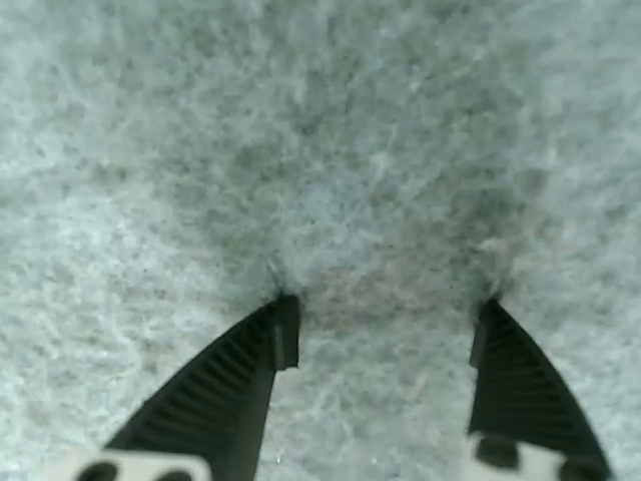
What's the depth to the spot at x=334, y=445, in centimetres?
~16.5 cm

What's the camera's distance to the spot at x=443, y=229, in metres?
~0.117 m

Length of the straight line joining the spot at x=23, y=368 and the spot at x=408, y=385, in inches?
~4.9 in

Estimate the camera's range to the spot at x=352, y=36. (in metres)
~0.094 m

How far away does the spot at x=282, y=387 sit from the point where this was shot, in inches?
~5.8 in

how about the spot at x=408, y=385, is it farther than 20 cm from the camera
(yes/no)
No

